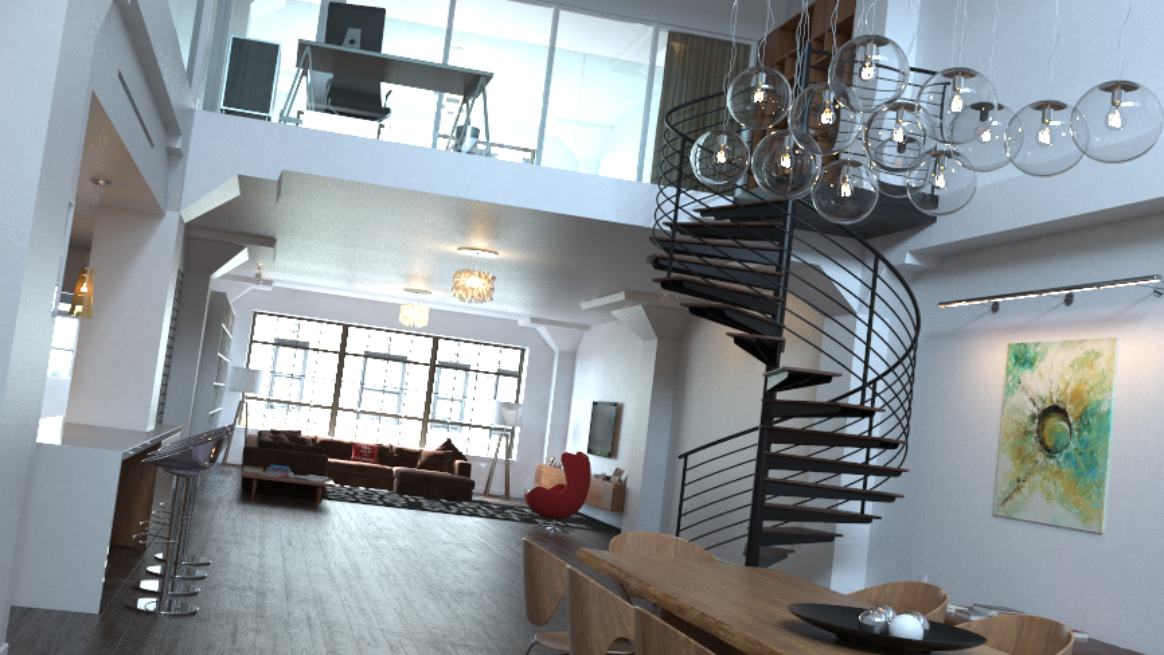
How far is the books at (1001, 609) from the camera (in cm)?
768.1
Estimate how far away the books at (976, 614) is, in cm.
727.0
